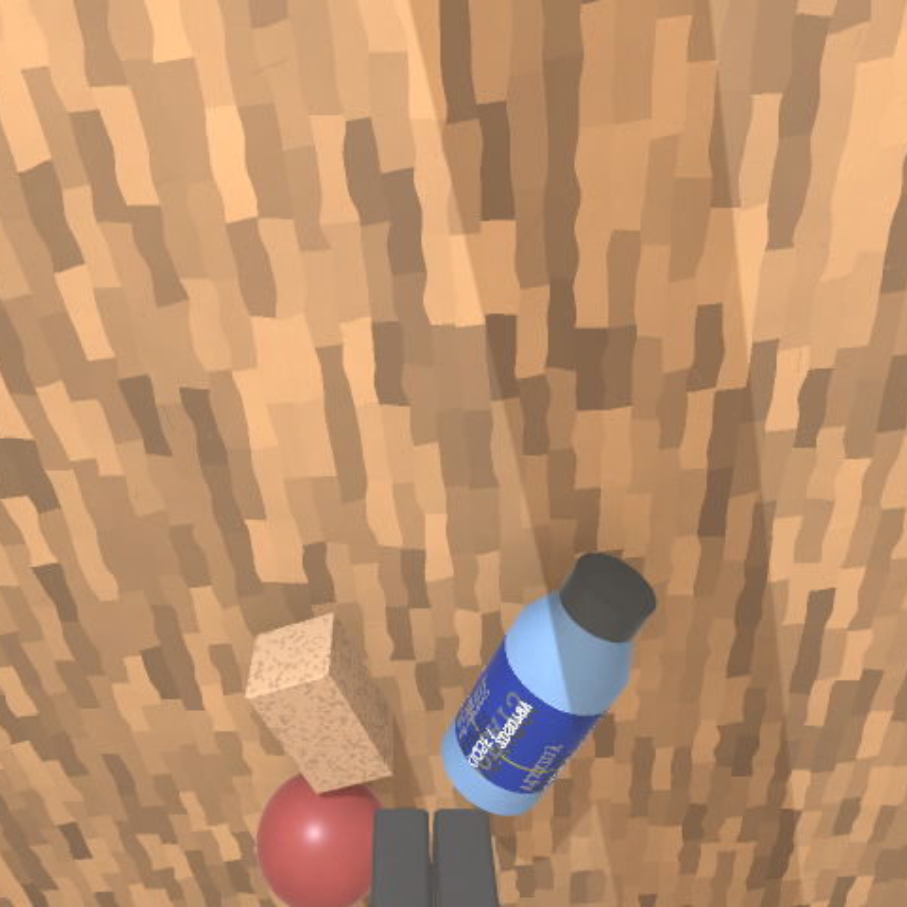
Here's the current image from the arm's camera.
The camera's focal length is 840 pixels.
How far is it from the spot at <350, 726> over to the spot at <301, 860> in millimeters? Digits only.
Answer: 65
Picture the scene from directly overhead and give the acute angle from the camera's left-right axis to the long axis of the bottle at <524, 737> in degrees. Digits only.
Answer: 68
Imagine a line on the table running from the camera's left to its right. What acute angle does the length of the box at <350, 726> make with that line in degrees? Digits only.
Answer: 71
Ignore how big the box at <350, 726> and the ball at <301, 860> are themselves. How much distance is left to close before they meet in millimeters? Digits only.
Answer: 7
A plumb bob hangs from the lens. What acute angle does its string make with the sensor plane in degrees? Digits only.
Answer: 56
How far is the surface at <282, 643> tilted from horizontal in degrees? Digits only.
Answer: 90
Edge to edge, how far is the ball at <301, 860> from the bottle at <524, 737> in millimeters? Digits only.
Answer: 41
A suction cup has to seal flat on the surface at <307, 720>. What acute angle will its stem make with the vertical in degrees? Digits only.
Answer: 0
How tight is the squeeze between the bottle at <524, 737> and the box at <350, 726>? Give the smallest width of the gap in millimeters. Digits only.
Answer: 19
